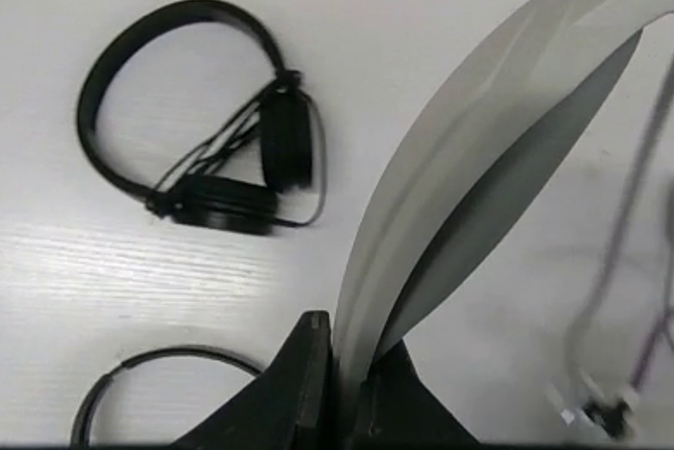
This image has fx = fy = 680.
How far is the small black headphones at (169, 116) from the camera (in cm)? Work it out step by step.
Actual size ≈ 16.3 cm
Edges: (76, 116), (318, 116)
Apparent size = 318 - 76 = 242 px
Distance = focal length × actual size / apparent size = 680 × 16.3 / 242 = 45.8 cm
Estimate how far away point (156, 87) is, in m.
0.48
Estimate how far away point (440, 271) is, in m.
0.11
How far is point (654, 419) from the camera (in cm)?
52.9
